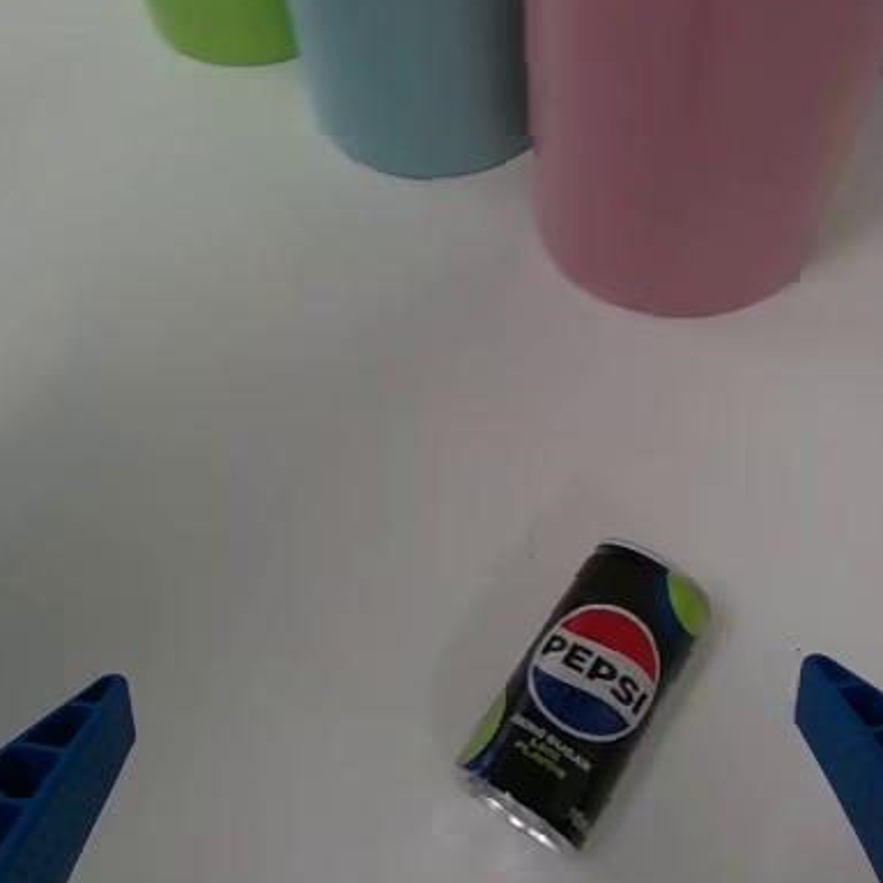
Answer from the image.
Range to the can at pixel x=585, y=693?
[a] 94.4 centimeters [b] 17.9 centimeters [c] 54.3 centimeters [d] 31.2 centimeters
[d] 31.2 centimeters
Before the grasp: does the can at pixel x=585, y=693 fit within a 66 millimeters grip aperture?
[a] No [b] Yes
[b] Yes
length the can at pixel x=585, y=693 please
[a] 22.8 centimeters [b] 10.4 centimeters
[b] 10.4 centimeters
